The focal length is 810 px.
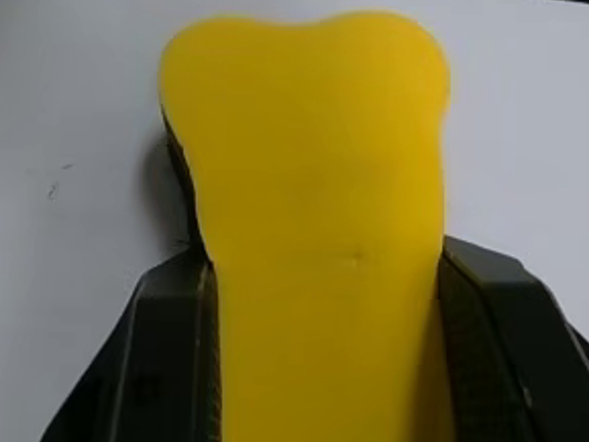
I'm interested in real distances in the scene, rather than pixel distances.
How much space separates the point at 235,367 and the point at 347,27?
0.147 feet

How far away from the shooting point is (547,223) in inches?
4.78

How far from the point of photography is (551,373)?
2.86 inches

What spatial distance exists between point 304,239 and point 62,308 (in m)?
0.036

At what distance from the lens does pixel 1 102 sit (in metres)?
0.114

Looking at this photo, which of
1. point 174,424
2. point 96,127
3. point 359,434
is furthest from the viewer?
point 96,127

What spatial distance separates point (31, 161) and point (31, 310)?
2.1 cm

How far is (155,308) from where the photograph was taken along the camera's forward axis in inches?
3.21

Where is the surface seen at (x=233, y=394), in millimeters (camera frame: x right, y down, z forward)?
(-7, 19, 89)

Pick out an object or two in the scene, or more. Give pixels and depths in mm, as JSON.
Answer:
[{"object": "small yellow oblong eraser", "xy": [318, 302], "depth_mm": 93}]

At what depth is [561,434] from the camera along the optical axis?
67mm

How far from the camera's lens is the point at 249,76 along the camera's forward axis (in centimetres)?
9.9

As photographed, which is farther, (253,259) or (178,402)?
(253,259)

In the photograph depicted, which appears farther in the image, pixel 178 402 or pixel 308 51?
pixel 308 51

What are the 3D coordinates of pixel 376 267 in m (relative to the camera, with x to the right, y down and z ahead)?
(0.009, 0.005, 0.095)

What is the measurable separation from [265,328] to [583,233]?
5.6cm

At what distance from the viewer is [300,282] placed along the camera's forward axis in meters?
0.093

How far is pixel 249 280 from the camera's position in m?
0.092
